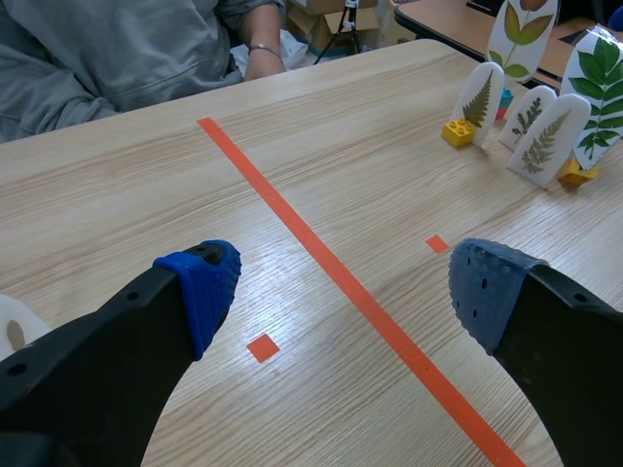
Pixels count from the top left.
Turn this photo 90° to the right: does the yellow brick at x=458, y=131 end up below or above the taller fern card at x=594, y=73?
above
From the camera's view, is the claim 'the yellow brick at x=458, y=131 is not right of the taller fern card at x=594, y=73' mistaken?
no
